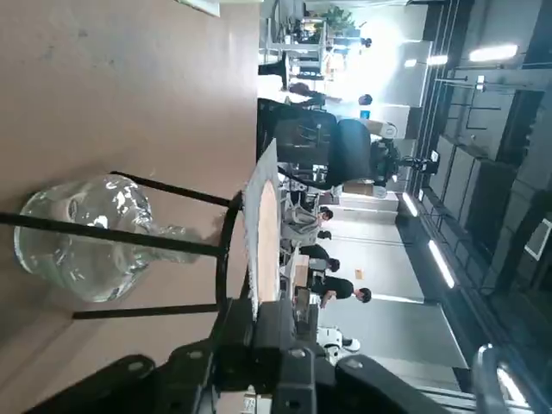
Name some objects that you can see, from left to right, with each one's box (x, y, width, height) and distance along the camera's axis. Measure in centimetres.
1. clear glass vase: [15, 175, 190, 128], 18.9 cm
2. black office chair: [257, 98, 80, 67], 181.3 cm
3. black office chair: [279, 119, 100, 72], 178.0 cm
4. cardboard box: [294, 255, 15, 31], 282.7 cm
5. green potted plant: [321, 6, 34, 30], 544.3 cm

